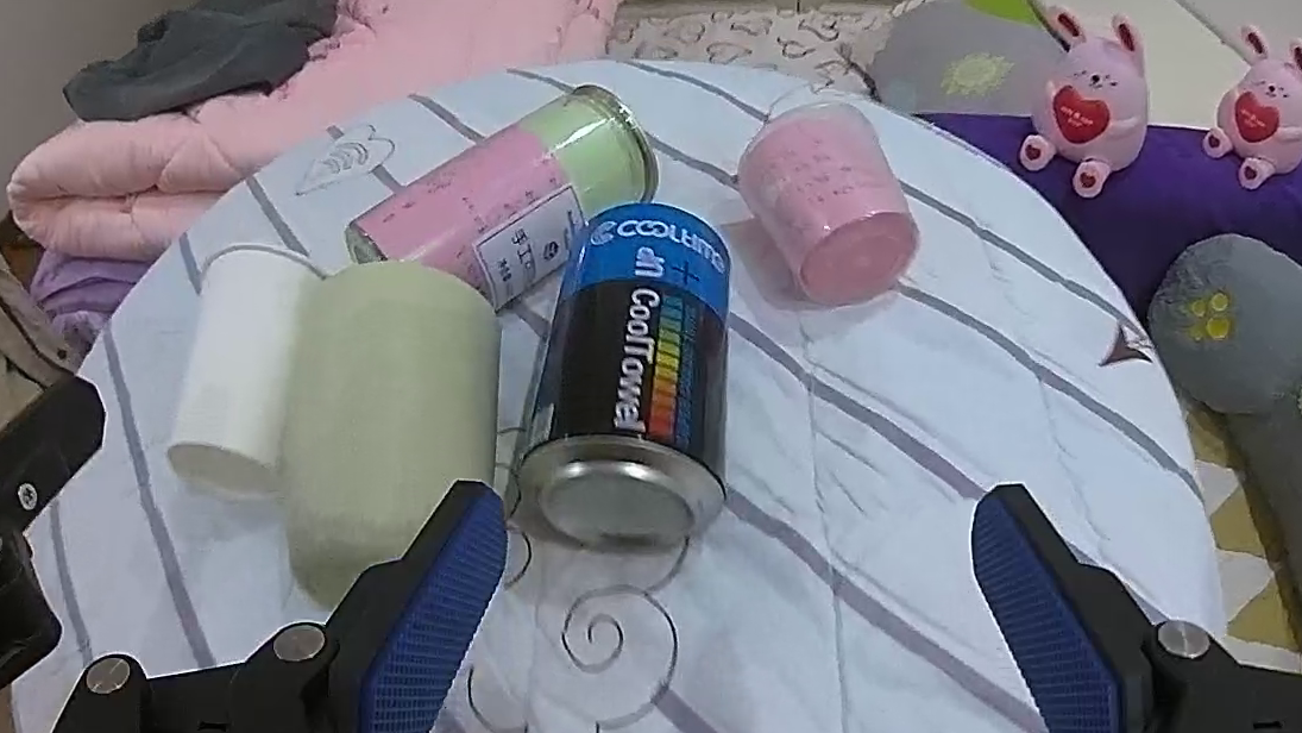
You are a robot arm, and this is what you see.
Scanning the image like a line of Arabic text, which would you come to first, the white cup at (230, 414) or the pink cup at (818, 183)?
the pink cup
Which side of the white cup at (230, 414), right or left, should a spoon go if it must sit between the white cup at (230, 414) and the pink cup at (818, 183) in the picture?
right
